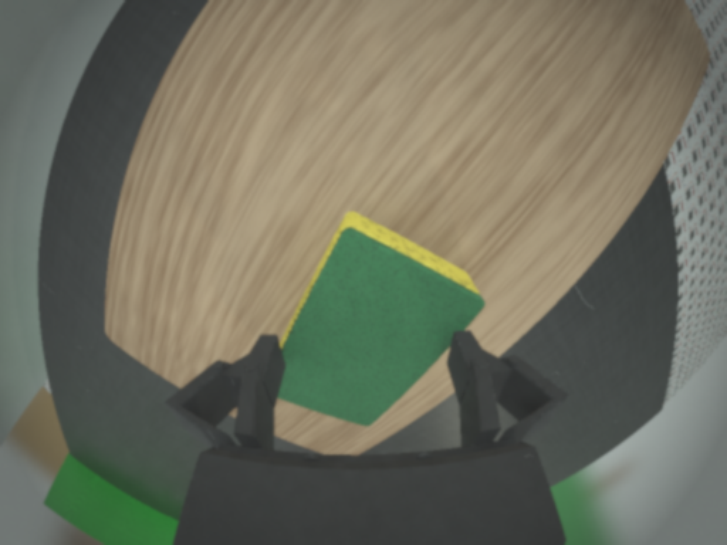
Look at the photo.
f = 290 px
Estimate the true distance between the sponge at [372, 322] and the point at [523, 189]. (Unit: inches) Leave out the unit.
3.9
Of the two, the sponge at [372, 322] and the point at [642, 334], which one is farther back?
point at [642, 334]
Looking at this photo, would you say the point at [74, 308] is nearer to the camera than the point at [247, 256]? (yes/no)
no
